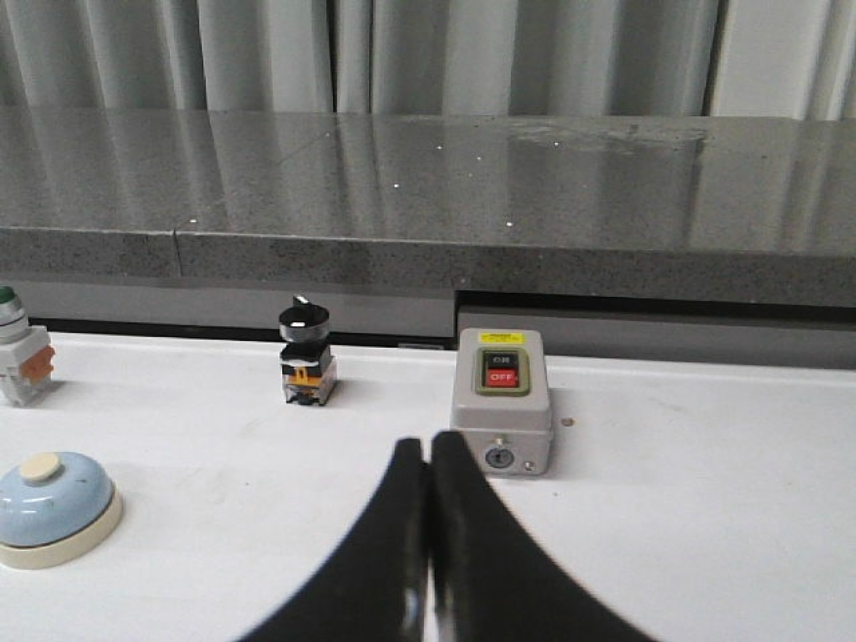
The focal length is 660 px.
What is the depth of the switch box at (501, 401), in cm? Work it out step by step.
Real size ≈ 5.5 cm
Edge pixels: (454, 401), (549, 401)
Size in pixels = 549 - 454 = 95 px
Distance = focal length · real size / size in pixels = 660 · 5.5 / 95 = 38.2 cm
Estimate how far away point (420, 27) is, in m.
1.061
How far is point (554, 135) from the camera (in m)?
0.904
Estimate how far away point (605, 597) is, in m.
0.320
